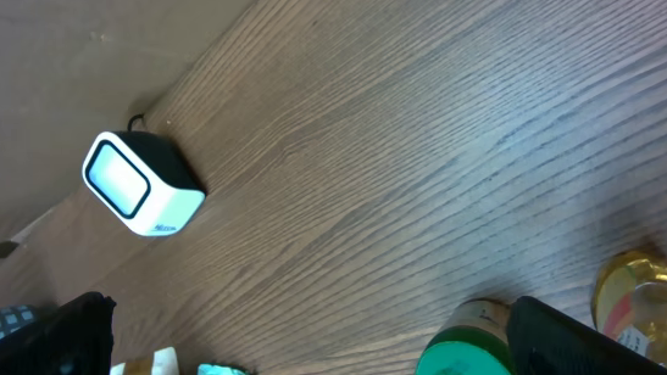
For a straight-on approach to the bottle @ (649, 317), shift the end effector 167 millimetres right and 79 millimetres down.
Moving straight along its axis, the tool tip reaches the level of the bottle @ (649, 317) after 79 millimetres.
